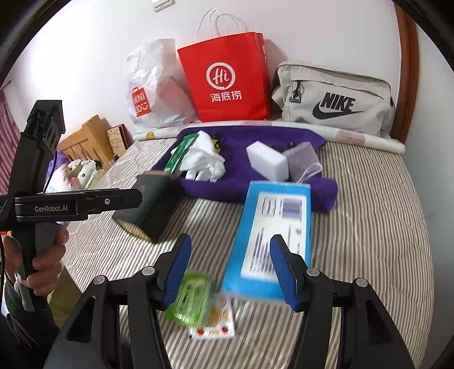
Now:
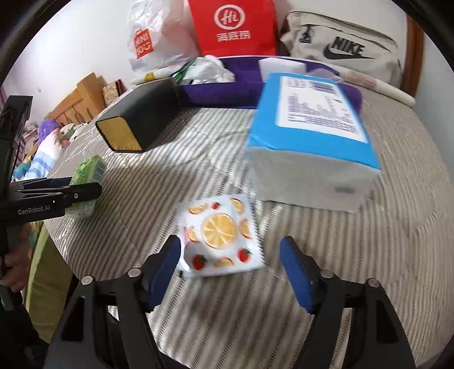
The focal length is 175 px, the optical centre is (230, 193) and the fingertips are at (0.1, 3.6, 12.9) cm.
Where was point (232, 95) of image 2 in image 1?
[221, 195]
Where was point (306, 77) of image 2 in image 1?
[282, 187]
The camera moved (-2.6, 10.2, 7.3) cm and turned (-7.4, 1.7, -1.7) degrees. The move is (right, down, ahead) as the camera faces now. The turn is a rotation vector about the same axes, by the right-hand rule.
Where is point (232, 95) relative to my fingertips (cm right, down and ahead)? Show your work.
In image 1: (221, 195)
Lens distortion: too large to triangulate
Depth by eye ≈ 22.2 cm
Right of the camera ≈ 0.2 cm
Down from the camera ≈ -13.9 cm
Offset = (right, down, depth) - fingertips = (0.2, -13.9, 22.2) - (0.1, 3.6, 12.9) = (0.1, -17.5, 9.3) cm
Between the fingers? no
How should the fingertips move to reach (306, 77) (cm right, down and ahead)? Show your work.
In image 1: (282, 187)
Lens distortion: too large to triangulate
Depth by eye ≈ 15.9 cm
Right of the camera ≈ 8.9 cm
Down from the camera ≈ -13.7 cm
Offset = (right, down, depth) - fingertips = (8.9, -13.7, 15.9) - (0.1, 3.6, 12.9) = (8.8, -17.3, 3.0) cm
Between the fingers? no
